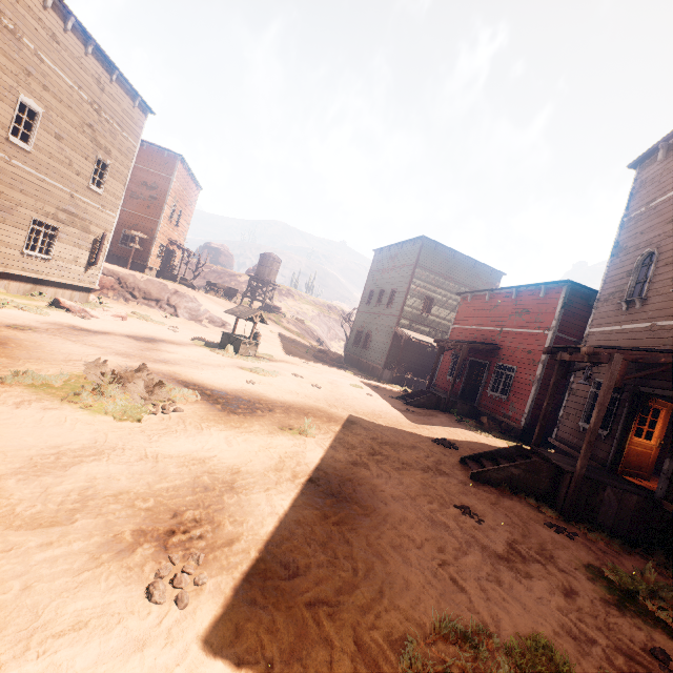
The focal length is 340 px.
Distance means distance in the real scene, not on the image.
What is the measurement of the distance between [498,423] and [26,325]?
1699 centimetres

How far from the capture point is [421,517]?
5.24 meters

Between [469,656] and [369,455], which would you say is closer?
[469,656]

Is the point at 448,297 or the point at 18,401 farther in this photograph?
the point at 448,297

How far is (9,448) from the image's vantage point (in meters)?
3.97

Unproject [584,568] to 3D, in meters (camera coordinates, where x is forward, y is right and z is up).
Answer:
(5.22, 3.84, -3.60)

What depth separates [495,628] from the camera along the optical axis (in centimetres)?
346

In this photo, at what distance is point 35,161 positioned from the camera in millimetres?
13320

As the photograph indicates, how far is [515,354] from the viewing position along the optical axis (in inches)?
599

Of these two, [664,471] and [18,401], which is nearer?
[18,401]

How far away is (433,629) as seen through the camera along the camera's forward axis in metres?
3.20

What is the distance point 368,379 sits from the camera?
23.5 meters

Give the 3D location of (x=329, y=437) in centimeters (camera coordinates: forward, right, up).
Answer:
(784, -16, -236)

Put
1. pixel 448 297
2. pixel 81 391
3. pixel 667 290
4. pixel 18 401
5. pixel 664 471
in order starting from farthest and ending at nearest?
pixel 448 297, pixel 667 290, pixel 664 471, pixel 81 391, pixel 18 401

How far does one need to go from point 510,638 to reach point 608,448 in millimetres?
8182

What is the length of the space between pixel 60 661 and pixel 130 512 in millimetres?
1563

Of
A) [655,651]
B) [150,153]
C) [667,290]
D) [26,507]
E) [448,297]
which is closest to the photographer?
[26,507]

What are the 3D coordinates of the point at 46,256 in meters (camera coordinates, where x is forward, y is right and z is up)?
(15.06, -12.97, 3.60)

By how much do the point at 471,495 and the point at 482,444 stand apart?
483 cm

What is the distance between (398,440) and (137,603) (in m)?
7.64

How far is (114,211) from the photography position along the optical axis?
18234mm

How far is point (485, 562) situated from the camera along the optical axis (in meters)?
4.57

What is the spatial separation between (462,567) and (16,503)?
4.95 meters
